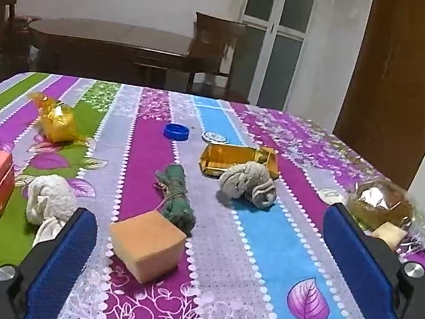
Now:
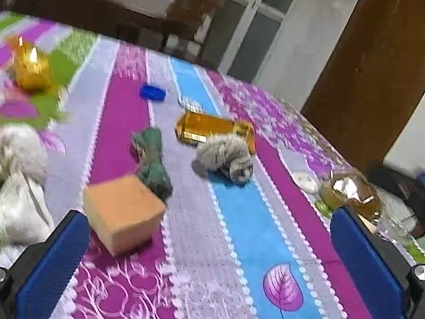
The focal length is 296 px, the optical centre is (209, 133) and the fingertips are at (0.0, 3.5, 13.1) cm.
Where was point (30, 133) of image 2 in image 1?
[58, 180]
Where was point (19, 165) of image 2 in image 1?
[51, 209]
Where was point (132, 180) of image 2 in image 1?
[155, 215]
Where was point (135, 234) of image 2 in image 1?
[159, 262]
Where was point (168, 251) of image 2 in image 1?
[193, 276]
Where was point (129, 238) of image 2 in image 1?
[153, 266]
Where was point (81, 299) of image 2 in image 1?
out of view
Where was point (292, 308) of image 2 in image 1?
out of view
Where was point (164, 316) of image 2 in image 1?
out of view
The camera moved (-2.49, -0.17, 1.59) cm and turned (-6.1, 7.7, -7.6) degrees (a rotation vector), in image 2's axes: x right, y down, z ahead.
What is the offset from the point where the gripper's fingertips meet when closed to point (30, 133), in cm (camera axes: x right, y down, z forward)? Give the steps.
Same point in image 1: (58, 180)
Lens distortion: too large to triangulate
Depth ≈ 18.9 cm
Right of the camera ≈ -13.3 cm
Down from the camera ≈ 0.0 cm
From the fingertips = (right, down, depth) - fingertips = (-13.3, 0.0, 18.9) - (0.0, 3.5, 13.1) = (-13.3, -3.5, 5.8) cm
Between the fingers? no
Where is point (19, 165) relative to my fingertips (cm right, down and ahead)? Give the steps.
Same point in image 1: (51, 209)
Lens distortion: too large to triangulate
Depth ≈ 17.1 cm
Right of the camera ≈ -13.1 cm
Down from the camera ≈ 2.2 cm
From the fingertips = (right, down, depth) - fingertips = (-13.1, 2.2, 17.1) - (0.0, 3.5, 13.1) = (-13.1, -1.3, 4.0) cm
Between the fingers? no
